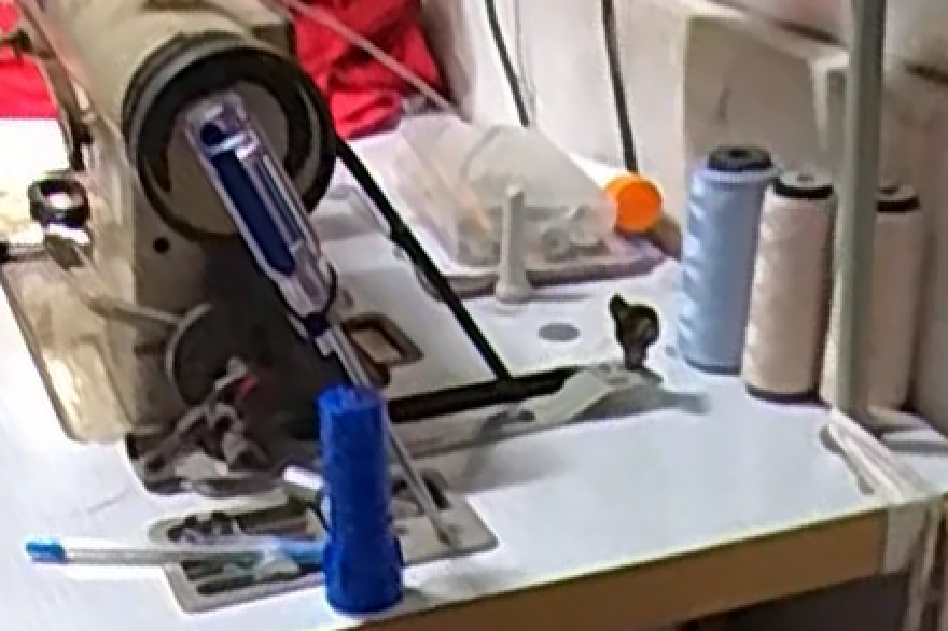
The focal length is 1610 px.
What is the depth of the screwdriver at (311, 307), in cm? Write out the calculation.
Opposite edges: (191, 110), (448, 541)
Real span parallel to the image plane: about 20.6 cm
Span in pixels = sqrt((448 - 191)^2 + (541 - 110)^2) = 502 px
Distance = focal length * real span / span in pixels = 1610 * 20.6 / 502 = 66.1 cm
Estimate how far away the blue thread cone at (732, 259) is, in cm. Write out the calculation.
Opposite edges: (738, 145), (697, 369)
Real span parallel to the image plane: about 12.2 cm
Span in pixels = sqrt((738 - 697)^2 + (369 - 145)^2) = 228 px
Distance = focal length * real span / span in pixels = 1610 * 12.2 / 228 = 86.1 cm
